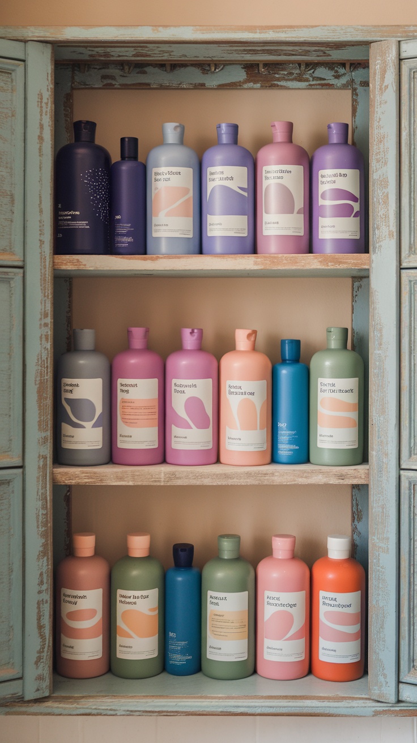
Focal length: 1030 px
Q: distance camera the pink bottle at pixel (281, 613)
1: 2.8 feet 2: 4.7 feet
A: 2: 4.7 feet
Q: Please compute the straight-line distance between the sage green bottle at pixel (228, 613) and the shampoo bottle at pixel (83, 611).
1: 0.3 feet 2: 0.7 feet
A: 2: 0.7 feet
Q: Give the 3D distance separating the light purple bottle at pixel (137, 402) and the pink bottle at pixel (281, 613).
1: 1.2 feet 2: 0.6 feet
A: 1: 1.2 feet
Q: Compute the norm of the vector from the dark navy bottle at pixel (81, 194) to the peach bottle at pixel (338, 613).
1: 1.1 feet 2: 2.3 feet 3: 4.6 feet
A: 2: 2.3 feet
Q: What is the distance between the spot at (356, 387) and the spot at (82, 606), measured point to point?
1: 3.2 feet 2: 1.6 feet
A: 2: 1.6 feet
Q: What's the range from the camera to the peach bottle at pixel (338, 613)?
1: 6.9 feet 2: 4.7 feet
A: 2: 4.7 feet
Q: depth of the sage green bottle at pixel (228, 613)
1: 2.3 feet 2: 1.1 feet 3: 9.8 feet 4: 4.7 feet
A: 4: 4.7 feet
Q: What depth would a depth sensor at the camera report for the spot at (356, 387)?
1: 2.3 feet 2: 1.1 feet 3: 0.5 feet 4: 4.7 feet
A: 4: 4.7 feet
